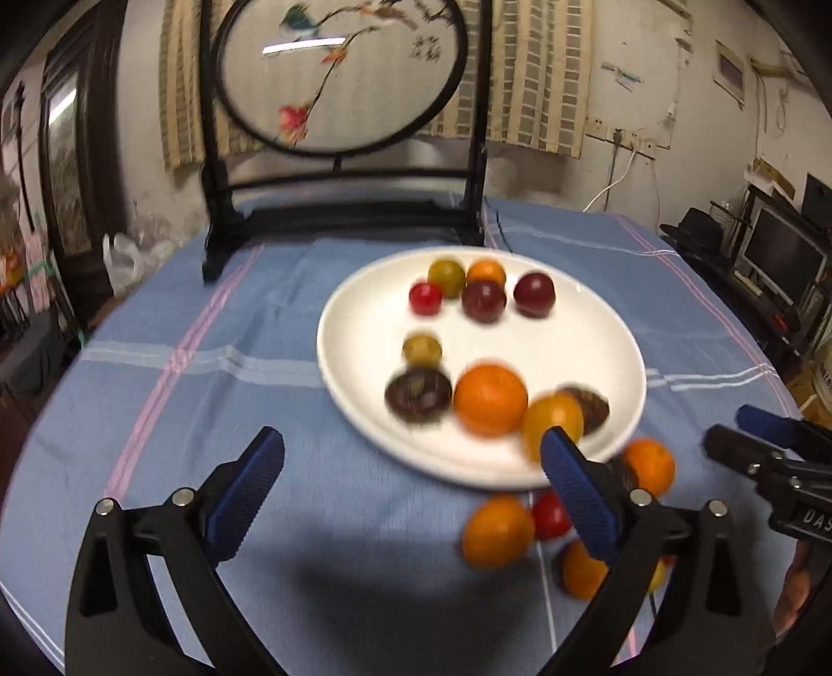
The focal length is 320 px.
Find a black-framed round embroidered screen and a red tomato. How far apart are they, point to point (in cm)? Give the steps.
Black-framed round embroidered screen: at (338, 72), depth ≈ 25.8 cm
Red tomato: at (425, 297), depth ≈ 27.0 cm
Difference in the image plane ≈ 28.3 cm
Depth difference = 27.0 − 25.8 = 1.2 cm
Straight-line distance = √(difference in the image plane² + depth difference²) = √(28.3² + 1.2²) = 28.3 cm
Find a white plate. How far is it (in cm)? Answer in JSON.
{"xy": [572, 333], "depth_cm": 27.1}
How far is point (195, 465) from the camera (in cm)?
16.6
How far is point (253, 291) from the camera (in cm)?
31.6
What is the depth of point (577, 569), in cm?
11.1
